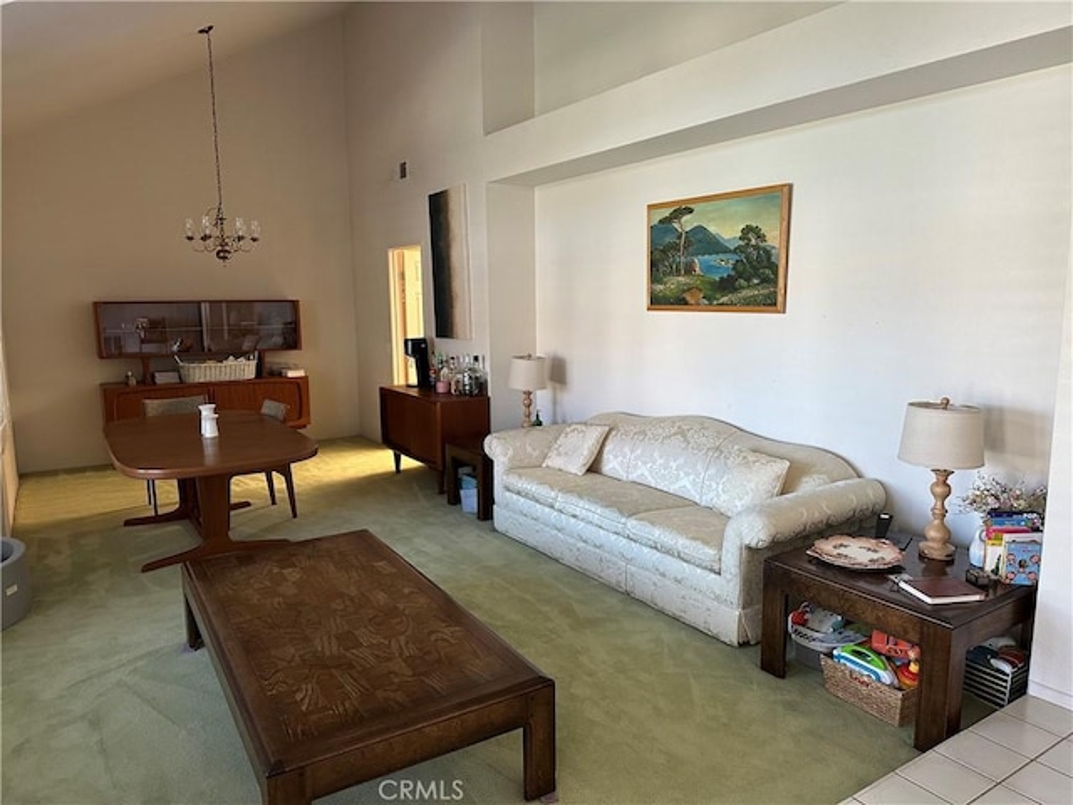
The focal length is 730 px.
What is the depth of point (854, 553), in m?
2.893
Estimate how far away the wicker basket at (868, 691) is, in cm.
262.1
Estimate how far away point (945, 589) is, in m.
2.566
